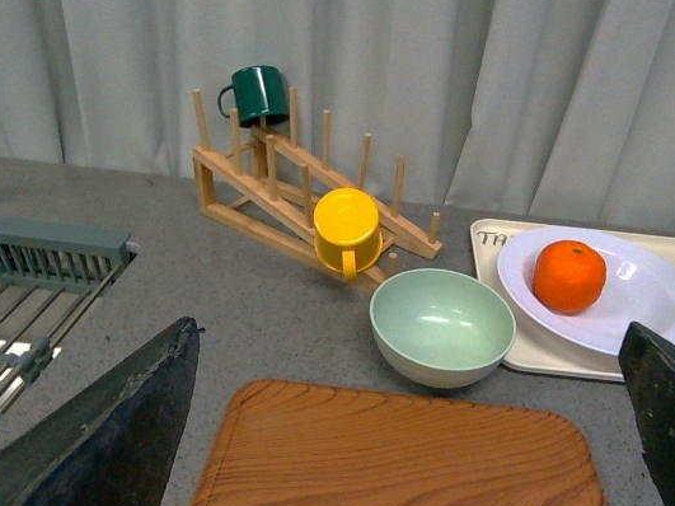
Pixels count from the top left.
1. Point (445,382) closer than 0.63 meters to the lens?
yep
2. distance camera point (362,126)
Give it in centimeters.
71.7
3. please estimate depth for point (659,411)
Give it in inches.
3.3
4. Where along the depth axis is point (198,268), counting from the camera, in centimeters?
61.5
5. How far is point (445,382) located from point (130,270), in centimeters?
39.2
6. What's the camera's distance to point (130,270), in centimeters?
61.0
